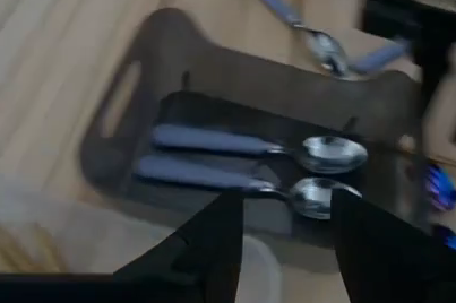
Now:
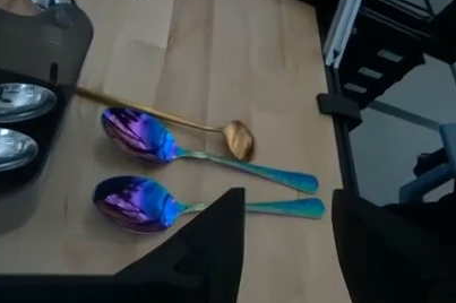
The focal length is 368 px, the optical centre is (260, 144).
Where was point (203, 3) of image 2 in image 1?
hidden
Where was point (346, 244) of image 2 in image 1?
on the gripper
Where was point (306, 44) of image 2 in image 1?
out of view
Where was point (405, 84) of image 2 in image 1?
out of view
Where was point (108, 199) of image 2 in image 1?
hidden
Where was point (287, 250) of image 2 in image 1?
out of view
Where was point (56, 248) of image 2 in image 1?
hidden
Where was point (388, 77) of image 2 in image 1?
out of view
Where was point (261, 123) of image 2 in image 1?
out of view
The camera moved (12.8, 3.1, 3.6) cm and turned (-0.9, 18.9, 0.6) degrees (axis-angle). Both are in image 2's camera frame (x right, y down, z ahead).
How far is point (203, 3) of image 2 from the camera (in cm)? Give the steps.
In image 1: hidden, so can't triangulate
Depth ~ 41.3 cm
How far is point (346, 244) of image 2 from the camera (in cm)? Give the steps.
In image 1: it moves with the camera, so can't triangulate
Depth ~ 9.2 cm
